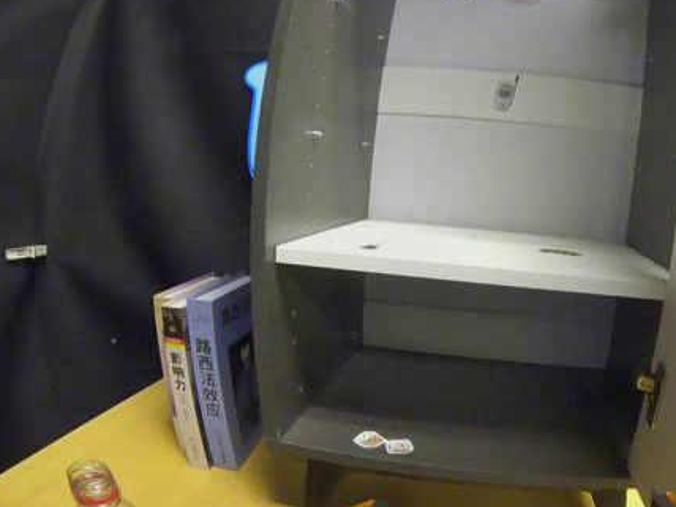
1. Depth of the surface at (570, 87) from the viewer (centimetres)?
57.3 centimeters
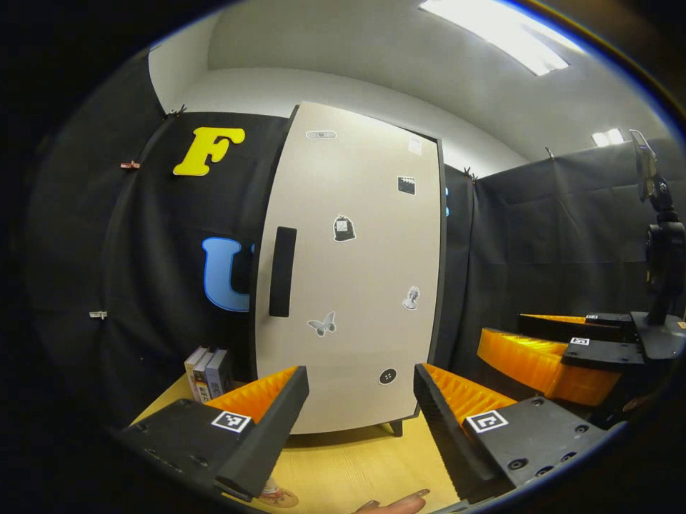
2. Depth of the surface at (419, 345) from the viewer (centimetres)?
44.4 centimeters
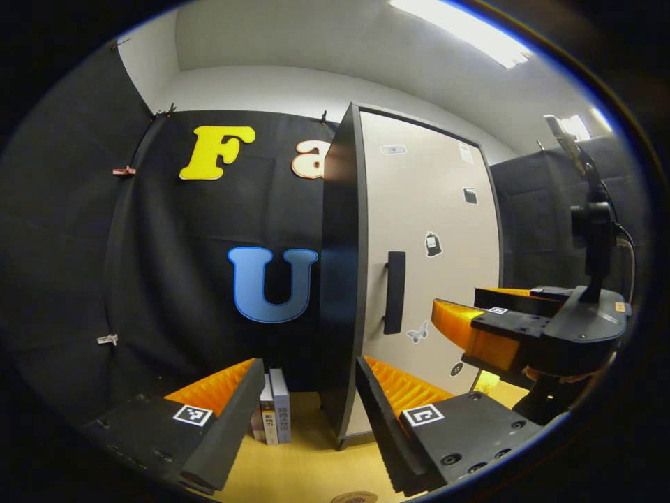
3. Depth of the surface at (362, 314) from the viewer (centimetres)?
35.7 centimeters
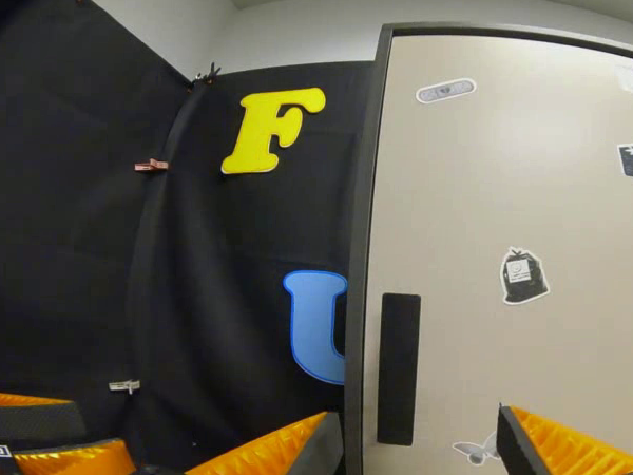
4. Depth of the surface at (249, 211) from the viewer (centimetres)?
92.0 centimeters
